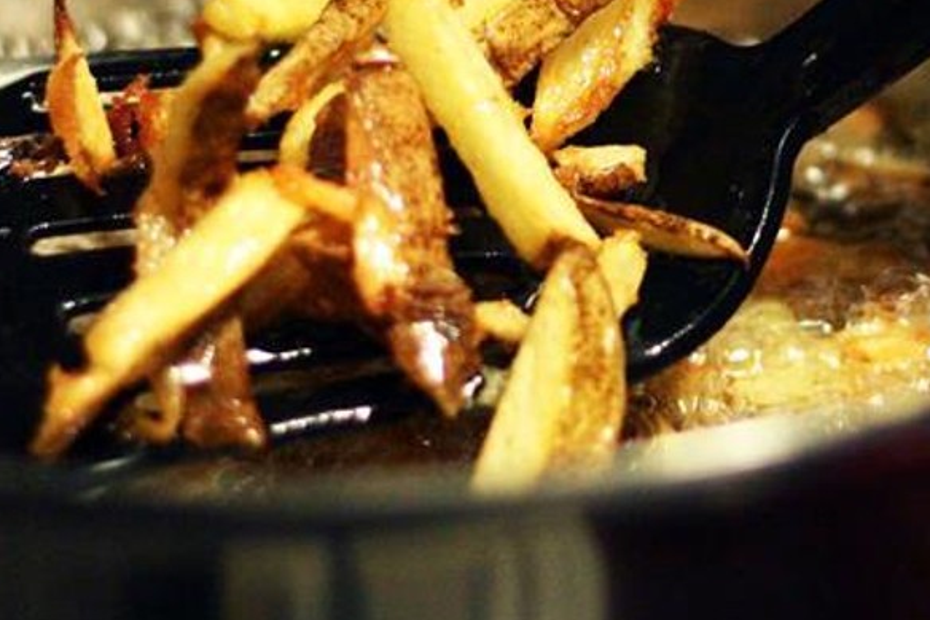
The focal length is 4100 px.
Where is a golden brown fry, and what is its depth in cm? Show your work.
Position in the image: (408, 235)
Endpoints: (368, 69), (445, 410)
Apparent span = sqrt((445 - 368)**2 + (410 - 69)**2) = 350 px
Actual span ~ 4.2 cm
Depth = focal length * actual span / apparent span = 4100 * 4.2 / 350 = 49.2 cm
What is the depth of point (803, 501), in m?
0.403
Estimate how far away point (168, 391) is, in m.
0.479
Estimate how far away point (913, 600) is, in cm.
41.8
